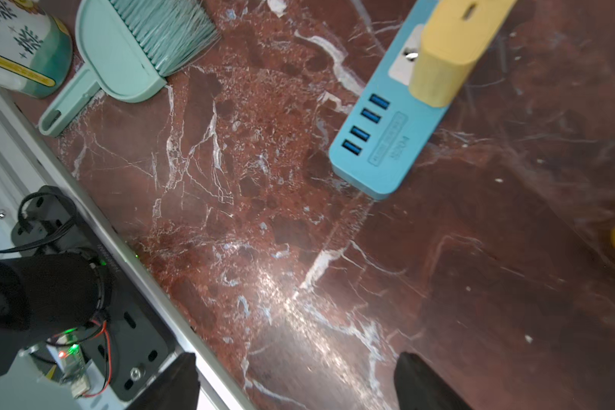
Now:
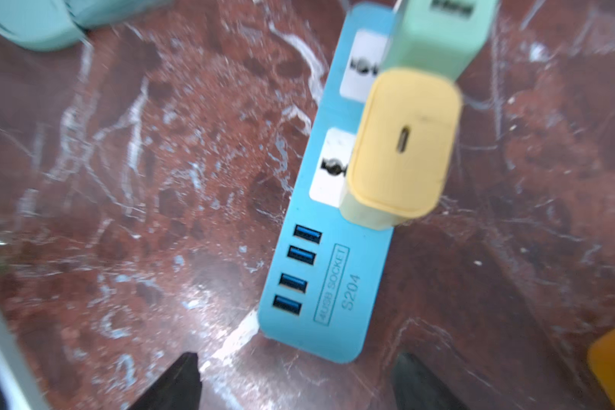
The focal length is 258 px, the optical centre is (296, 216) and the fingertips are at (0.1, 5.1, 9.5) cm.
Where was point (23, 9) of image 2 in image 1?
[125, 76]
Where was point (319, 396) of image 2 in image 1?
[382, 303]
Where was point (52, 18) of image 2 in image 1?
[145, 76]
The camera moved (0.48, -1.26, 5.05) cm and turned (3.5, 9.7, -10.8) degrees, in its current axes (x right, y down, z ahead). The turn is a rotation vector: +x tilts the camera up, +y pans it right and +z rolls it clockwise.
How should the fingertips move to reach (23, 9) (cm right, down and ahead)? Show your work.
Same point in image 1: (125, 76)
Lens distortion: small
Without the rotation = (125, 76) rotated by (-3.5, -9.7, 10.8) degrees = (95, 43)
Parallax in x = 95 − 23 = 72 px
Pixels from centre = 95 − 296 = -201 px
Depth = (focal length × move right − pixels from centre × move ahead) ÷ parallax = (258 × 0.48 − (-201) × 5.05) ÷ 72 = (123.84 − (-1015.05)) ÷ 72 = 1138.89 ÷ 72 = 15.8 cm
Right of the camera ≈ -16.8 cm
Down from the camera ≈ -11.9 cm
Offset = (right, down, depth) − fingertips = (-16.8, -11.9, 15.8) − (0.1, 5.1, 9.5) = (-16.9, -17.0, 6.3) cm
Between the fingers? no
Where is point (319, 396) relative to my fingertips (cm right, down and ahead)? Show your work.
Same point in image 1: (382, 303)
Lens distortion: small
Without the rotation = (382, 303) rotated by (-3.5, -9.7, 10.8) degrees = (319, 328)
Parallax in y = 328 − 396 = -68 px
Pixels from centre = 328 − 216 = 112 px
Depth = (focal length × move down − pixels from centre × move ahead) ÷ parallax = (258 × (-1.26) − 112 × 5.05) ÷ (-68) = (-325.08 − 565.6) ÷ (-68) = -890.68 ÷ (-68) = 13.1 cm
Right of the camera ≈ 1.2 cm
Down from the camera ≈ 8.5 cm
Offset = (right, down, depth) − fingertips = (1.2, 8.5, 13.1) − (0.1, 5.1, 9.5) = (1.1, 3.4, 3.6) cm
Between the fingers? no
